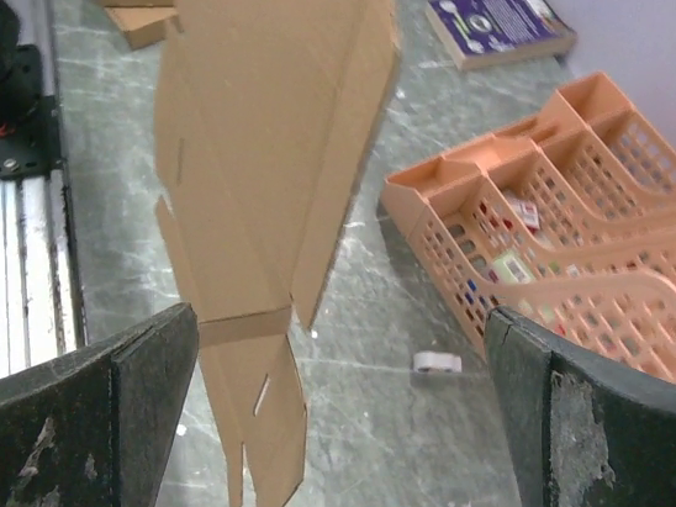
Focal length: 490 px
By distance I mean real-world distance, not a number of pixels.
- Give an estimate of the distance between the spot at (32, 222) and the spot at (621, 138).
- about 72.1 cm
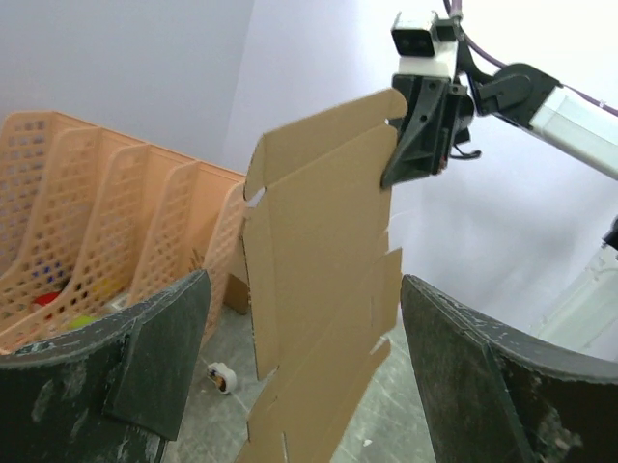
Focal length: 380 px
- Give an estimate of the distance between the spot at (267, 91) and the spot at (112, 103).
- about 36.1 cm
